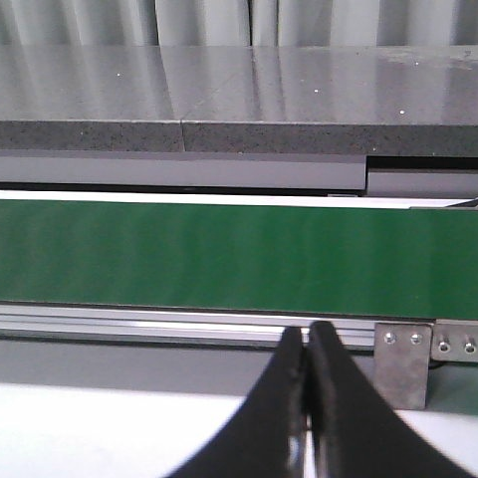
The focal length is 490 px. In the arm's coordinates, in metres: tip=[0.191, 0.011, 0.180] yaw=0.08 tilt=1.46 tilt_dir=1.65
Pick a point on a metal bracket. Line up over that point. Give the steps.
Metal bracket: pixel (400, 346)
Where the gripper would land: below the picture
Offset right in the picture ~ 0.054 m
Offset up in the picture ~ 0.144 m
Picture right, in the arm's axes = (cos(yaw), sin(yaw)) = (cos(0.08), sin(0.08)) = (0.997, 0.080)
Picture up, in the arm's axes = (-sin(yaw), cos(yaw)) = (-0.080, 0.997)
Move = offset right * picture right + offset up * picture up = 0.054 * (0.997, 0.080) + 0.144 * (-0.080, 0.997) = (0.042, 0.148) m
Goal = tip + move = (0.191, 0.011) + (0.042, 0.148) = (0.233, 0.159) m
Distance to move = sqrt(0.042**2 + 0.148**2) = 0.154 m
Lined up to begin with (within 0.02 m)? 0.154 >= 0.02, so no
